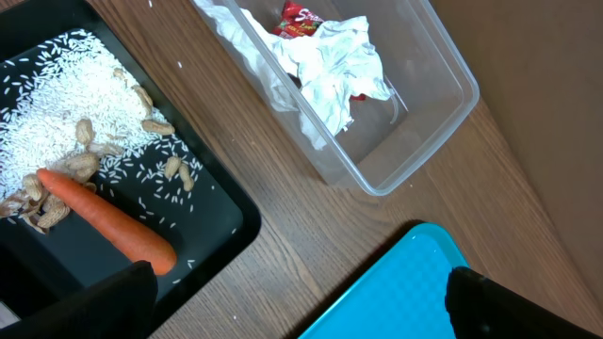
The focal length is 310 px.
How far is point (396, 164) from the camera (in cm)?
30.7
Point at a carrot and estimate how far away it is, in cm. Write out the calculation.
Position in the image: (133, 238)
Edges: (39, 170), (172, 268)
Span in pixels = √((172 - 39)² + (268 - 170)²) = 165 px
Real span ≈ 13.8 cm
Distance = focal length · real span / span in pixels = 310 · 13.8 / 165 = 25.9 cm
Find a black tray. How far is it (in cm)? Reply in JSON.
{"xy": [61, 262], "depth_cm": 26.5}
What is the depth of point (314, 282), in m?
0.350
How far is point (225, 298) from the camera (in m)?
0.314
